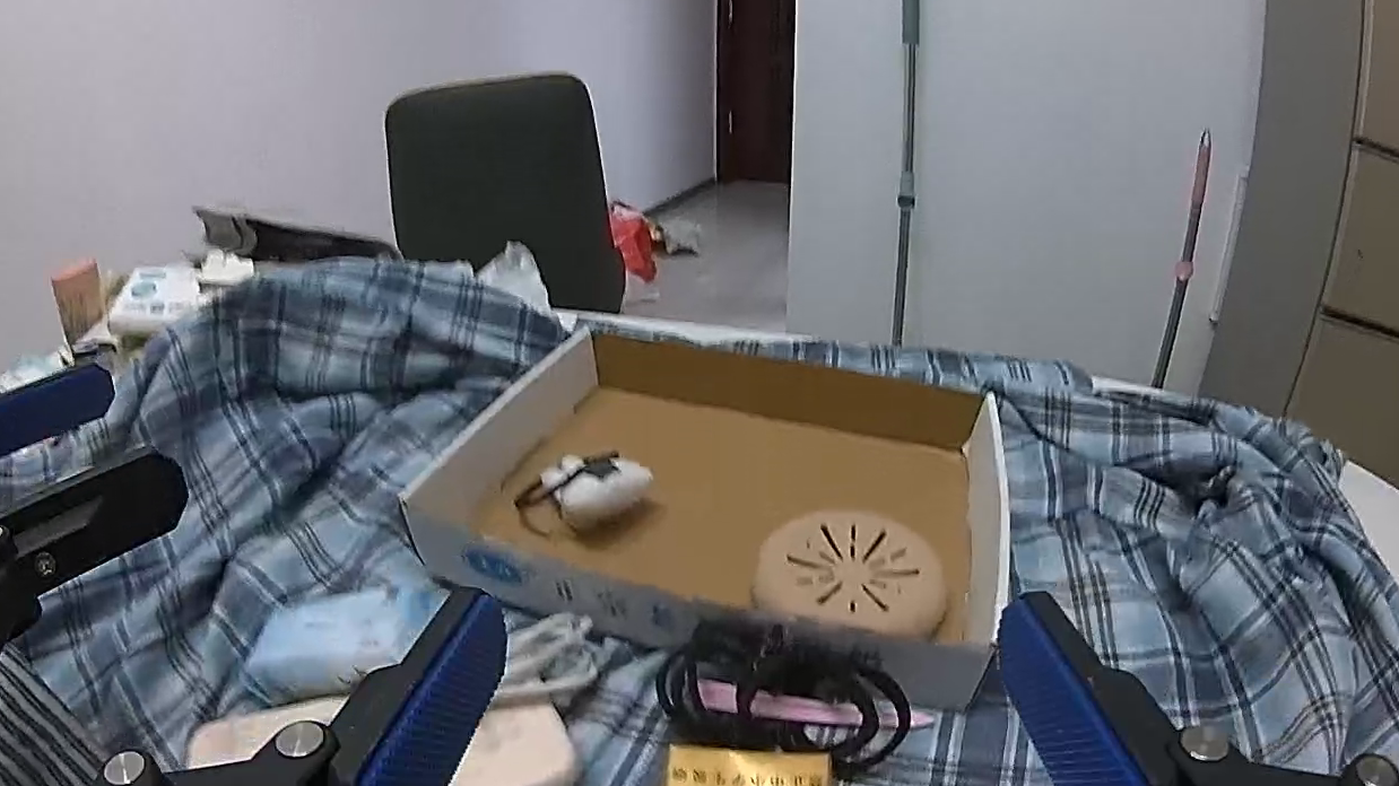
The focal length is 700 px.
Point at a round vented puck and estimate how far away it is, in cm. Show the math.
Pixel: (858, 568)
Opposite edges: (761, 551), (944, 585)
Span in pixels = √((944 − 761)² + (585 − 551)²) = 186 px
Real span ≈ 7.7 cm
Distance = focal length × real span / span in pixels = 700 × 7.7 / 186 = 29.0 cm
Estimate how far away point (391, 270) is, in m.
0.407
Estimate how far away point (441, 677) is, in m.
0.085
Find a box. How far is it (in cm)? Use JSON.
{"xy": [745, 445], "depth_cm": 38.2}
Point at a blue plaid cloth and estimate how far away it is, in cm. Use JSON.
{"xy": [1197, 538], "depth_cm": 27.9}
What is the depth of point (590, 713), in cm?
22.9
